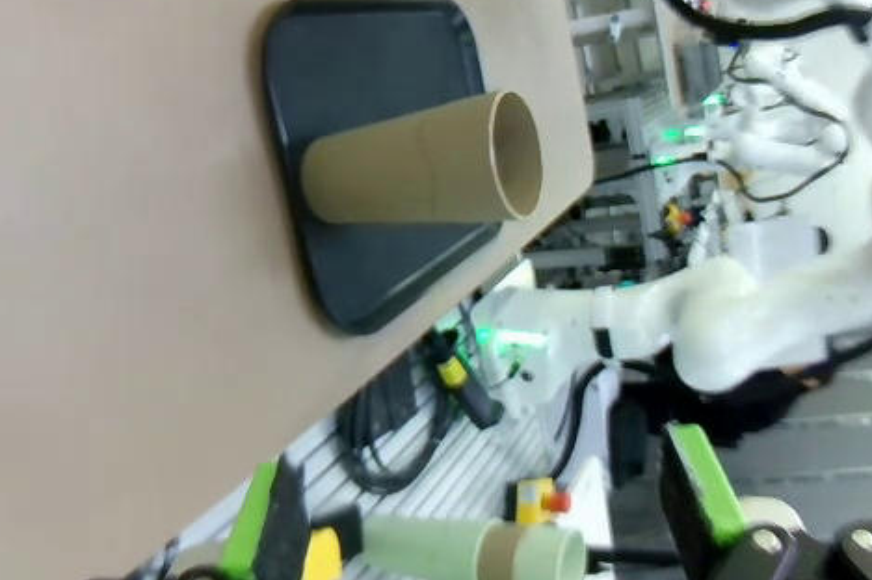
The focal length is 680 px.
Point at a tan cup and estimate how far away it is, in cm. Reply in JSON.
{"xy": [419, 164], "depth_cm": 42.2}
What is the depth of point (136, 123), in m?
0.362
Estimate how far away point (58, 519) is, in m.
0.284
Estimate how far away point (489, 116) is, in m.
0.397
